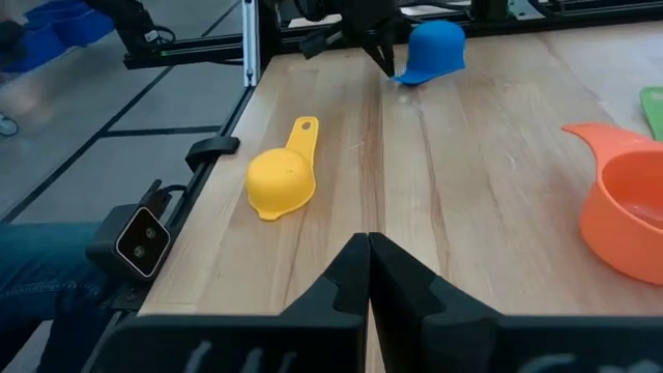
the yellow cup near x=282, y=178 ↔ the point at x=96, y=50 distance	160.2 inches
the point at x=283, y=212 ↔ the orange cup near x=627, y=217 distance	9.3 inches
the point at x=272, y=270 ↔ the point at x=41, y=55 distance	131.9 inches
the point at x=474, y=36 ↔ the point at x=593, y=50 distance	6.1 inches
the orange cup near x=627, y=217 depth (from camera)	7.5 inches
viewer distance to the yellow cup near x=282, y=178	11.3 inches
the point at x=593, y=50 distance from viewpoint	17.3 inches
farther target (the point at x=41, y=55, the point at x=584, y=240)	the point at x=41, y=55
